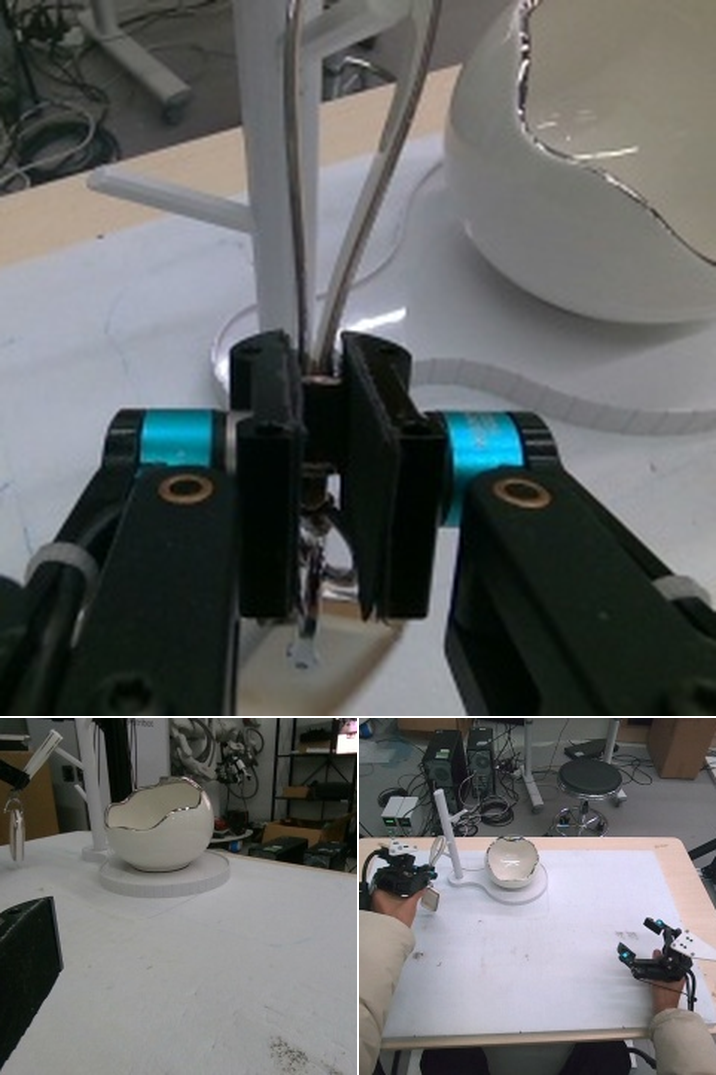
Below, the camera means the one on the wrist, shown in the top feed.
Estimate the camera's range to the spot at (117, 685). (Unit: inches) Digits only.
1.8
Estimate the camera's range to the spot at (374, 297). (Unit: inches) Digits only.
10.5
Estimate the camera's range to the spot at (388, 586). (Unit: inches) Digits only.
3.5
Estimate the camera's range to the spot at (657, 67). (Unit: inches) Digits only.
10.7
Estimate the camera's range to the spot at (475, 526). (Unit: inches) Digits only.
2.9
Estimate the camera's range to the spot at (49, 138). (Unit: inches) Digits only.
54.5
